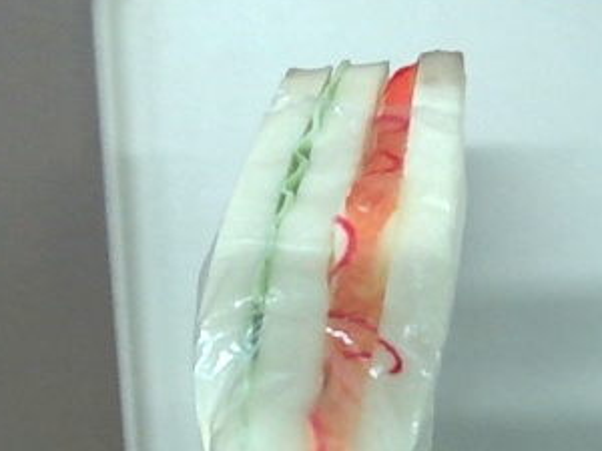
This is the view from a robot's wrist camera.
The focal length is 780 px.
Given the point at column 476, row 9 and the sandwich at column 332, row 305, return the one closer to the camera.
It looks like the sandwich at column 332, row 305 is nearer.

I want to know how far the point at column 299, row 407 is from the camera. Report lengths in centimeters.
Depth: 12.7 cm.

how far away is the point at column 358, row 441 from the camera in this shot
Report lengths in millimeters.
It's about 125 mm away.

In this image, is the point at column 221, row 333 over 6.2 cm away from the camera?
Yes

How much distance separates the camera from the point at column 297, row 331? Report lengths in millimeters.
The point at column 297, row 331 sits about 134 mm away.

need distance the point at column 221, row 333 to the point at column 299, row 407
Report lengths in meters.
The distance is about 0.020 m.

